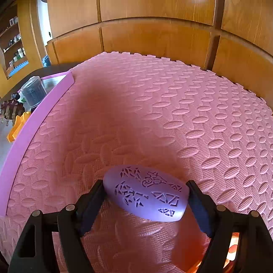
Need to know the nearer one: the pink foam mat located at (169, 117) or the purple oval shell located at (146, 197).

The purple oval shell

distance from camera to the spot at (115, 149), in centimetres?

14.5 centimetres

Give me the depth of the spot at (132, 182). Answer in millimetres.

94 millimetres

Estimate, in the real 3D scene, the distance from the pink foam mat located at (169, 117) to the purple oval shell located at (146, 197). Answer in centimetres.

11.7 centimetres

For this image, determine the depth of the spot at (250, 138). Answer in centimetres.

14.8 centimetres

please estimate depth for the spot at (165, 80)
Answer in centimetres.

23.8 centimetres

